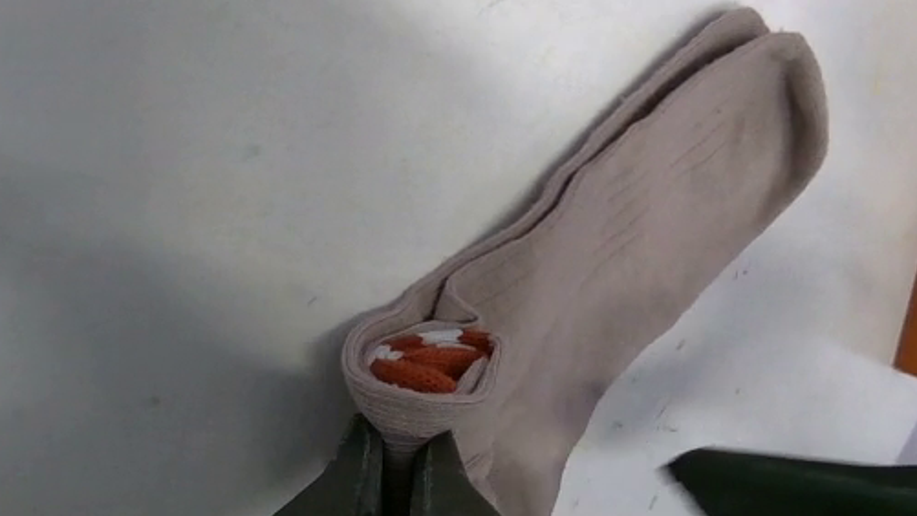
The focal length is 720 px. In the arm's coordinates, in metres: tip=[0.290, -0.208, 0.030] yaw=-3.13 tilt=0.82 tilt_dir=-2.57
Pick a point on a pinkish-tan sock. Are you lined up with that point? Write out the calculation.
Pinkish-tan sock: pixel (625, 269)
Going straight down, the gripper lands at: (350, 393)
Error right in the image ≈ 0.092 m
Error up in the image ≈ 0.009 m
Image right, in the arm's axes = (cos(yaw), sin(yaw)) = (cos(-3.13), sin(-3.13)) = (-1.000, -0.012)
Image up, in the arm's axes = (-sin(yaw), cos(yaw)) = (0.012, -1.000)
Move = error right * image right + error up * image up = 0.092 * (-1.000, -0.012) + 0.009 * (0.012, -1.000) = (-0.092, -0.010) m
Goal = tip + move = (0.290, -0.208) + (-0.092, -0.010) = (0.198, -0.218) m
Distance to move = sqrt((-0.092)^2 + (-0.010)^2) = 0.093 m
Lined up (within 0.02 m)? 0.093 >= 0.02, so no
